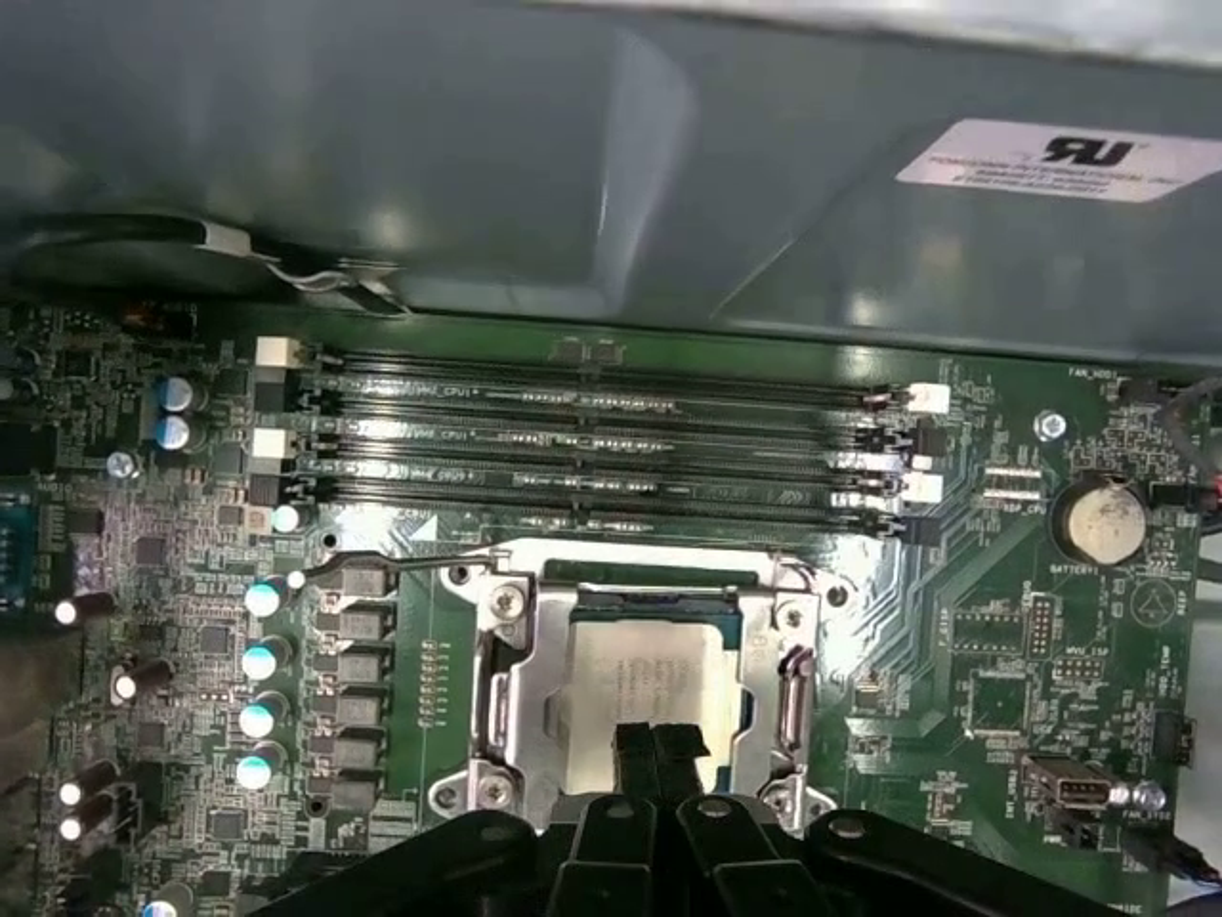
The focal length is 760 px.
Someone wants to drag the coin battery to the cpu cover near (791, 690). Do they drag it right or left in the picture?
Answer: left
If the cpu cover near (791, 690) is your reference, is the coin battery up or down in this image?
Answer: up
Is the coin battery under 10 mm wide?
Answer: no
